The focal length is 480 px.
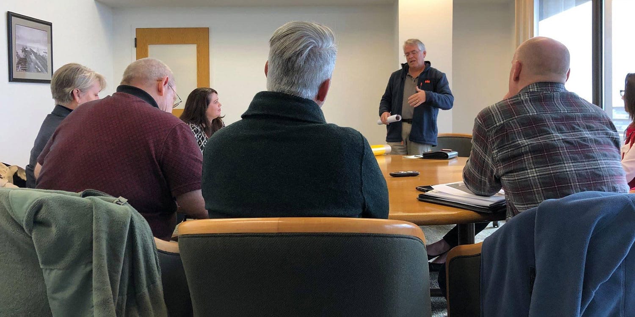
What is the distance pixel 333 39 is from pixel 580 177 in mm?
806

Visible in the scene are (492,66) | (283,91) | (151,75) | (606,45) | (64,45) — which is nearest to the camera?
(283,91)

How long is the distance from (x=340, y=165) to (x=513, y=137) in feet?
2.10

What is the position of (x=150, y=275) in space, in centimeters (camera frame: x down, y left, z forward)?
(27, 38, 110)

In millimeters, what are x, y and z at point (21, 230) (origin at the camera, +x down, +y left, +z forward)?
(151, 622, 1017)

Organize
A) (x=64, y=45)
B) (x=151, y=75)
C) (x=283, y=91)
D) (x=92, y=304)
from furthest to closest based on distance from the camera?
(x=64, y=45), (x=151, y=75), (x=283, y=91), (x=92, y=304)

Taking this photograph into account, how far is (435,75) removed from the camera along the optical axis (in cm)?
432

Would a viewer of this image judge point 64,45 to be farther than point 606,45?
Yes

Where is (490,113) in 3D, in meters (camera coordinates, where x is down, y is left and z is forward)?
(-0.14, -0.53, 1.49)

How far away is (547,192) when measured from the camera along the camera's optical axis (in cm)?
139

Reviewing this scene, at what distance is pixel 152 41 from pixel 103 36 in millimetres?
588

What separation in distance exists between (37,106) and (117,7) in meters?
2.08

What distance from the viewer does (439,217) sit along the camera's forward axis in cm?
141

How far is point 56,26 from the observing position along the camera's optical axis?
5098 mm

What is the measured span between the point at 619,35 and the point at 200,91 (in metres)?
3.43

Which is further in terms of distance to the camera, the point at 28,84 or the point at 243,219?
the point at 28,84

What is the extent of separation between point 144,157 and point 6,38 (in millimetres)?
3850

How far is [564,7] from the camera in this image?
15.8 feet

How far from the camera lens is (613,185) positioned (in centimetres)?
141

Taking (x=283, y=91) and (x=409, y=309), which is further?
(x=283, y=91)

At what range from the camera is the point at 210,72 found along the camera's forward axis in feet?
21.1

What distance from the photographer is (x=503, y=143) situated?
145 centimetres

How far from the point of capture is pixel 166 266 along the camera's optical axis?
47.4 inches
